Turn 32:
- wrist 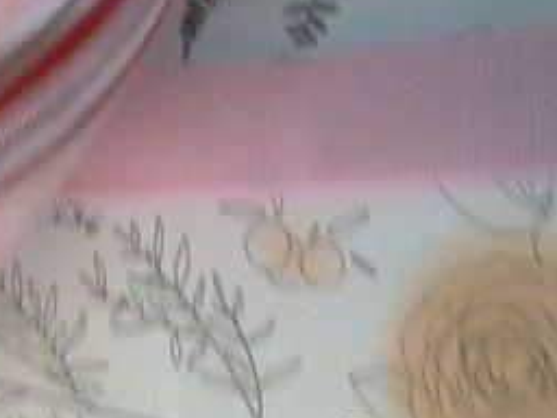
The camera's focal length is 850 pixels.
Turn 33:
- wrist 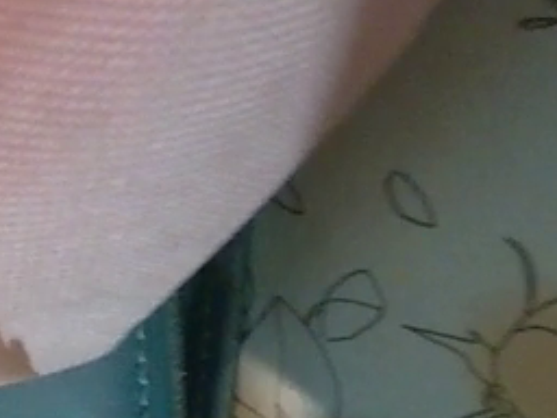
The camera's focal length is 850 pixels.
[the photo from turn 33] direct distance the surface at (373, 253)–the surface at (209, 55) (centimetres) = 3
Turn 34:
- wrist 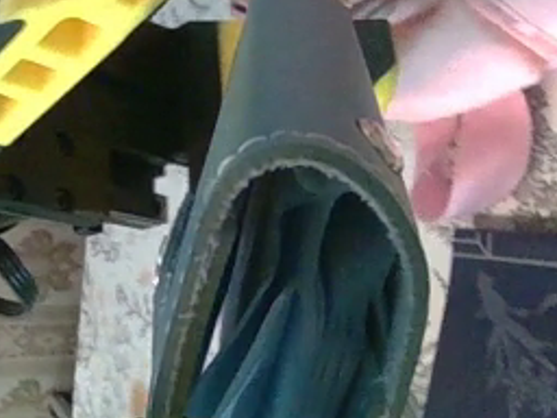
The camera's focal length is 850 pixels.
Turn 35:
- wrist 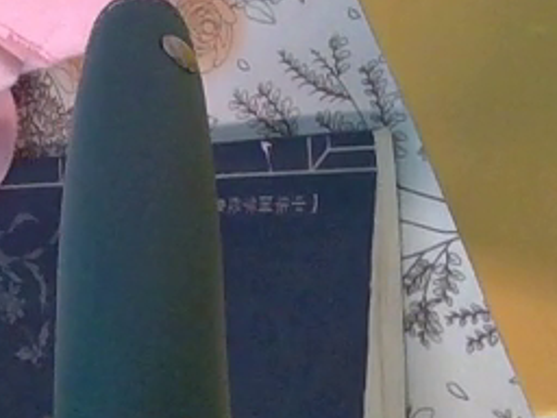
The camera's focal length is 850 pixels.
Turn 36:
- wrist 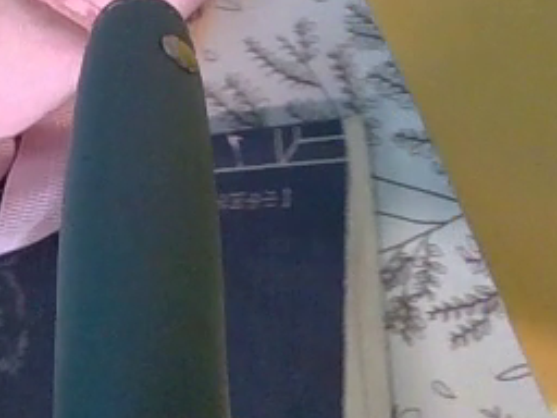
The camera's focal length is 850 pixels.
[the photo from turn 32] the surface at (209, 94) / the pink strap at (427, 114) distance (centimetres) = 4
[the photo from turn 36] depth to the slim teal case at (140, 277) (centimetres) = 8
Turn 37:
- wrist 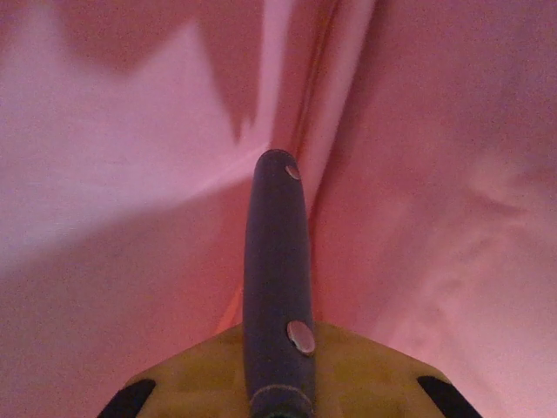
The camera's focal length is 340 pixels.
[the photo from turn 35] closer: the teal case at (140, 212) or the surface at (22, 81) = teal case at (140, 212)
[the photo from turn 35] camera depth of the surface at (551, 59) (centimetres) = 18
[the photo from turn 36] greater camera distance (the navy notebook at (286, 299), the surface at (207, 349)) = navy notebook at (286, 299)
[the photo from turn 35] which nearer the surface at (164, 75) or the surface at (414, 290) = surface at (164, 75)
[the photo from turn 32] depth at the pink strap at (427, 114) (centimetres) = 16
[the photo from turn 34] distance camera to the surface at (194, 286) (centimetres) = 9
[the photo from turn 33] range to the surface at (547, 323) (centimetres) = 8
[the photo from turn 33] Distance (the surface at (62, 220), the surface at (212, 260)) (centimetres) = 3
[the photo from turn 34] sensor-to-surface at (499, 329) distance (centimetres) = 31
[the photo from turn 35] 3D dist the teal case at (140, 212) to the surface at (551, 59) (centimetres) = 13
